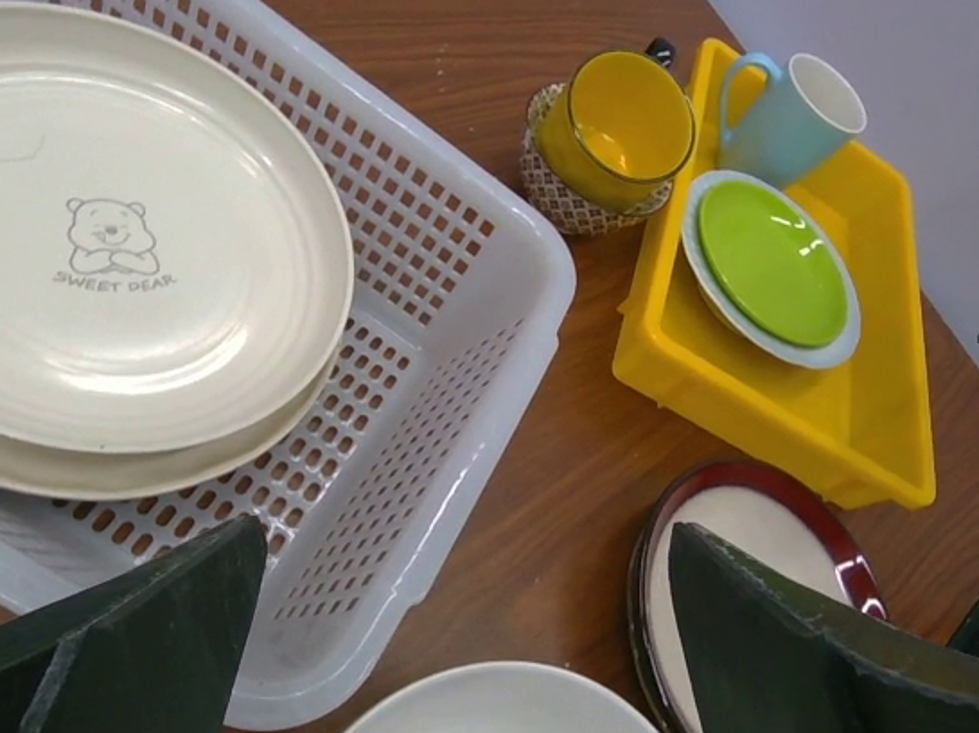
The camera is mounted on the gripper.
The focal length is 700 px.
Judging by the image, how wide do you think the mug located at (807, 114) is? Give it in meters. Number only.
0.117
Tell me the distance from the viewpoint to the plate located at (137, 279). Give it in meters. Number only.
0.292
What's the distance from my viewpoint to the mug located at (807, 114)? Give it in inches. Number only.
21.5
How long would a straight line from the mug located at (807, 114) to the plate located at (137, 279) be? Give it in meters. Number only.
0.504
